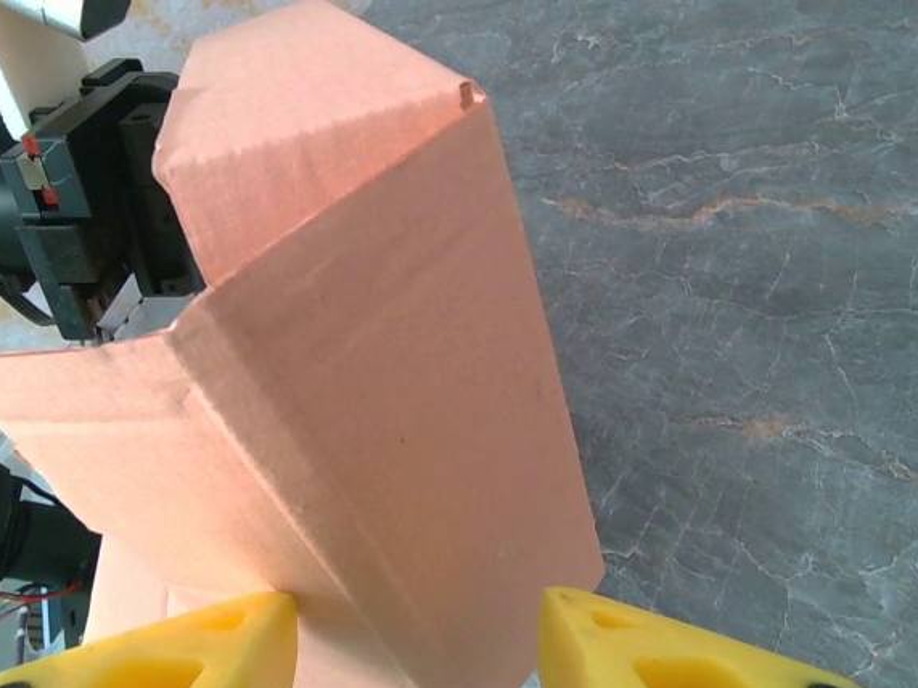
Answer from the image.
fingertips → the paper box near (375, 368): 40 millimeters
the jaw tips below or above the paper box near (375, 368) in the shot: below
